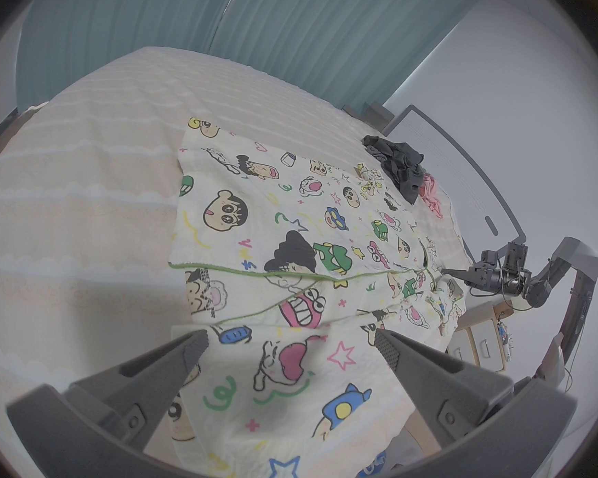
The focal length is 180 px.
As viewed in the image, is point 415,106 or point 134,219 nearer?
point 134,219

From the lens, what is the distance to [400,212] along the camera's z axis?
0.447 metres

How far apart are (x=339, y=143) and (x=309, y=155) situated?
262 millimetres

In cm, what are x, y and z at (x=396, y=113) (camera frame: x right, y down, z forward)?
(99.2, -127.2, 145.8)

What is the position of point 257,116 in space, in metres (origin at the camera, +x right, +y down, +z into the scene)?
(-0.094, -0.291, 0.364)

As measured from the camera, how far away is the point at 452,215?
1025 mm

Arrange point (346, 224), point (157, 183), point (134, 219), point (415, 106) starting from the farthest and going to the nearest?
point (415, 106) > point (346, 224) > point (157, 183) > point (134, 219)

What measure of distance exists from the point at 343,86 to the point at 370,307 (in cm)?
182.9

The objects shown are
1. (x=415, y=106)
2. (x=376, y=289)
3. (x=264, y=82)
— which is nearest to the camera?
(x=376, y=289)

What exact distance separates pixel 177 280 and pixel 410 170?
81.6 cm

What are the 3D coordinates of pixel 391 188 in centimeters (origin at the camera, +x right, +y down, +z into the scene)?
(33.3, -18.3, 58.9)

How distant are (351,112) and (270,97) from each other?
1.398 m

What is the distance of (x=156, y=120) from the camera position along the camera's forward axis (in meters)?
0.194

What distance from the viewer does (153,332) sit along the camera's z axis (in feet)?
0.293

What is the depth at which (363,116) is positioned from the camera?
1684 millimetres

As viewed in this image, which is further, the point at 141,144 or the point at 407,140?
the point at 407,140

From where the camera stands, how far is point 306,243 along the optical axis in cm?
19.4

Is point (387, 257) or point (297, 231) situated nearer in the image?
point (297, 231)

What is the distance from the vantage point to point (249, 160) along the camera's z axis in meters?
0.243

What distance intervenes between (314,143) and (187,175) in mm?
358

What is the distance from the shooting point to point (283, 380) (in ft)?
0.334

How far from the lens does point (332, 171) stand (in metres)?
0.363

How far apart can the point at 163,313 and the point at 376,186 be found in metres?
0.488
